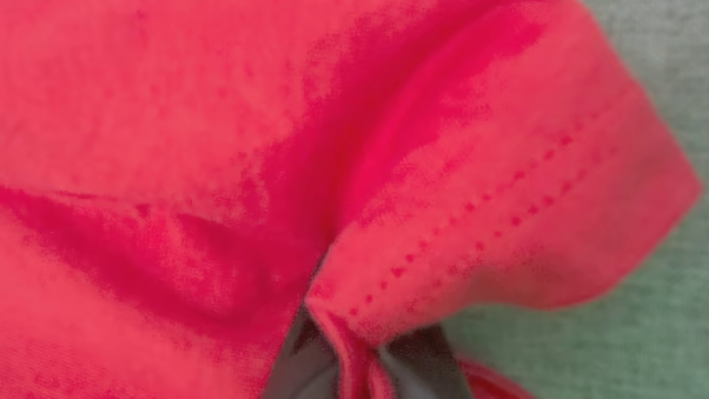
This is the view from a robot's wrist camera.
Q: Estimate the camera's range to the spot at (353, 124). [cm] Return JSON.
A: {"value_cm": 9.3}
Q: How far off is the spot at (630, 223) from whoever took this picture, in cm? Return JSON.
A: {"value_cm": 8.2}
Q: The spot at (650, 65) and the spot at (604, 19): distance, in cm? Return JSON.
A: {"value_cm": 1.0}
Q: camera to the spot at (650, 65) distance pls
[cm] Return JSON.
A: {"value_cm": 8.5}
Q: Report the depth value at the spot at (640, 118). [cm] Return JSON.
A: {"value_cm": 7.9}
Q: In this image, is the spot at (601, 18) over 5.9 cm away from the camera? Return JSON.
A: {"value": true}
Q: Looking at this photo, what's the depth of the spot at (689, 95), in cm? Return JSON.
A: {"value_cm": 8.4}
